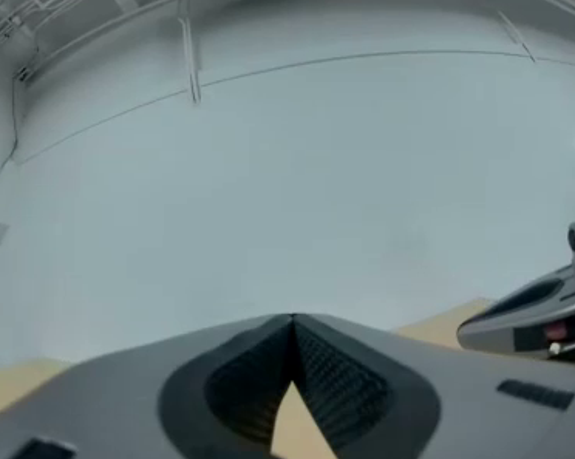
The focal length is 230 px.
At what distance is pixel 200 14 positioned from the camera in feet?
3.719

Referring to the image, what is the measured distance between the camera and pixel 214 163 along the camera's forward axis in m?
0.954

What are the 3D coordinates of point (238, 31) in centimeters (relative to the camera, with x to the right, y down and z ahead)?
(-29.5, -116.4, 108.3)

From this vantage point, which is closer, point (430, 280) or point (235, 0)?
point (430, 280)

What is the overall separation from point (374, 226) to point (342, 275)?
23.2 centimetres

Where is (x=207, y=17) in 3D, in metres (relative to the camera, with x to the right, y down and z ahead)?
(-0.532, -1.370, 1.123)

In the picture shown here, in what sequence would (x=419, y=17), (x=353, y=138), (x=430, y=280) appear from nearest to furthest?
(x=430, y=280), (x=353, y=138), (x=419, y=17)

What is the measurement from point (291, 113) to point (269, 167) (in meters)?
0.284

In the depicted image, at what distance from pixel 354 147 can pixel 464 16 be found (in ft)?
5.212

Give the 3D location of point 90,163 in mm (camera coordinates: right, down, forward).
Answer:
(-1053, -330, 994)

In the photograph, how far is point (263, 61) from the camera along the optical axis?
1.028 metres

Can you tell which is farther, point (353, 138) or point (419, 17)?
point (419, 17)

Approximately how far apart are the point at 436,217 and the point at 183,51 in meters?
1.600

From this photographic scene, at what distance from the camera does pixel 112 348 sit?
856 mm

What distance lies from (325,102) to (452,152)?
0.640 metres

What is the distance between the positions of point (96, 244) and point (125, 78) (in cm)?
99.9

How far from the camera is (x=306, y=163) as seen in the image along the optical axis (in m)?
0.934

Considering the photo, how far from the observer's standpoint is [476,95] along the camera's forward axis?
3.106ft

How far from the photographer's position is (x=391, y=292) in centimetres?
84.6

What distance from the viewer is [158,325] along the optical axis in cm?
86.6

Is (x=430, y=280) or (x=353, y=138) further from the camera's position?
(x=353, y=138)

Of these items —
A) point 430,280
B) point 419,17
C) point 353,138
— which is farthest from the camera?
point 419,17

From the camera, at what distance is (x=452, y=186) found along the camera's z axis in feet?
2.917
